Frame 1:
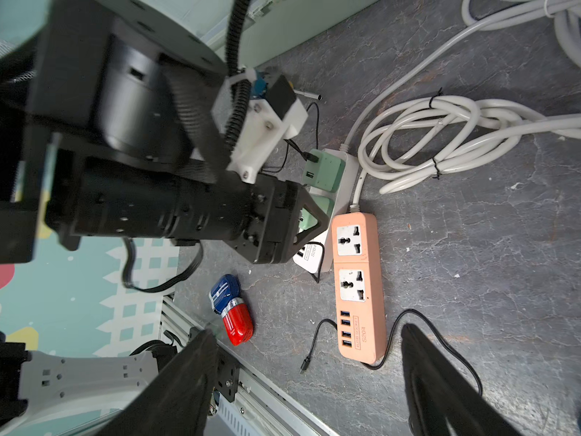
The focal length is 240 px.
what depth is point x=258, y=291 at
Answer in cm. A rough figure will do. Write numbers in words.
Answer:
forty-six centimetres
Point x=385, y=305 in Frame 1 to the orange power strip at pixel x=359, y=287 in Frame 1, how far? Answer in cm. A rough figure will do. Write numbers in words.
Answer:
four centimetres
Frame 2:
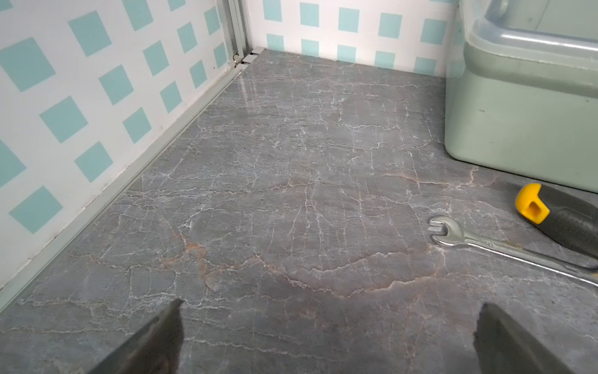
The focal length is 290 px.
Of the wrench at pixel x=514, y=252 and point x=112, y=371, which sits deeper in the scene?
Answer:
the wrench at pixel x=514, y=252
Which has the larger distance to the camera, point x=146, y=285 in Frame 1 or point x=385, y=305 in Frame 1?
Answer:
point x=146, y=285 in Frame 1
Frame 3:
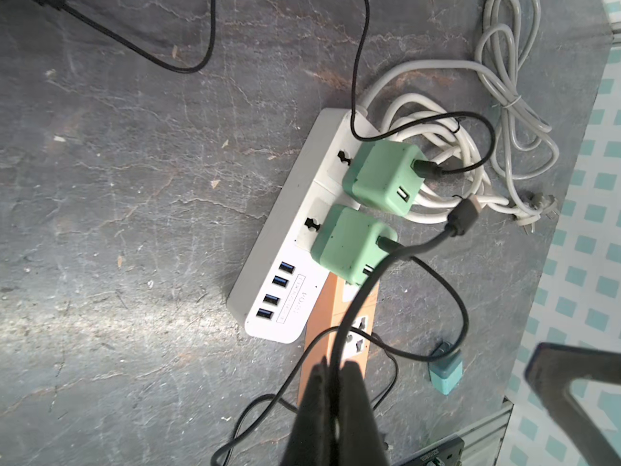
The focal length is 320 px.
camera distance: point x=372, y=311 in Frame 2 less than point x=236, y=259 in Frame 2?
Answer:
yes
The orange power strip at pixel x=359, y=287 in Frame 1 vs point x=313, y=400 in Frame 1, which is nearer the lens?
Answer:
the orange power strip at pixel x=359, y=287 in Frame 1
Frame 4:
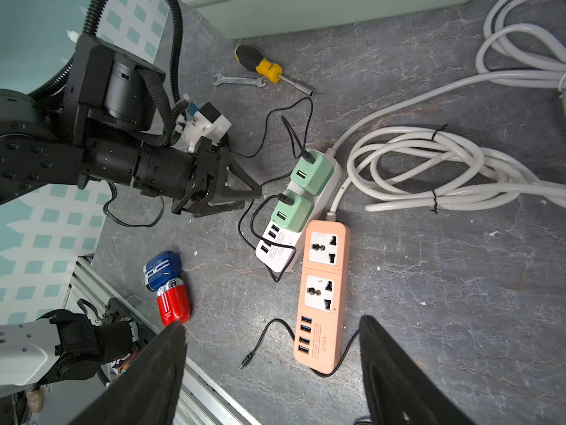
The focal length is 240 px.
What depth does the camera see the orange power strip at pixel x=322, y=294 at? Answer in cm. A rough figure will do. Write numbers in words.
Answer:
twenty-nine centimetres
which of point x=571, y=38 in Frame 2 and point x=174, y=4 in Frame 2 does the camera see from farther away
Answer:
point x=174, y=4 in Frame 2
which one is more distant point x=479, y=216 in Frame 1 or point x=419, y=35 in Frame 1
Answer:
point x=419, y=35 in Frame 1
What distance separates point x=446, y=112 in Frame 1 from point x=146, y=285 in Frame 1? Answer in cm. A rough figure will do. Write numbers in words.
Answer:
eighty-two centimetres
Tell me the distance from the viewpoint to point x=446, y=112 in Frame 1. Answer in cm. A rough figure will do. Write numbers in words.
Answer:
twenty-four centimetres
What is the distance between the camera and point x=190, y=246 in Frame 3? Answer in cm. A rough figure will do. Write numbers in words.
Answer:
twenty-one centimetres
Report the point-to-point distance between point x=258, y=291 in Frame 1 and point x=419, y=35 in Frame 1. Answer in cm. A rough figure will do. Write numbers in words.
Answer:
forty-four centimetres
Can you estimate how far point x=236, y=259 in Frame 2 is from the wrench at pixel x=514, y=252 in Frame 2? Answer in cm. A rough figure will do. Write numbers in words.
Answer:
twenty centimetres
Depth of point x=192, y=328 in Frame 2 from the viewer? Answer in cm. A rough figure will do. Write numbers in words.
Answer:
nineteen centimetres
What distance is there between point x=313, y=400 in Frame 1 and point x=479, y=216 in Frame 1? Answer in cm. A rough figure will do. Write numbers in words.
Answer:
thirty-one centimetres
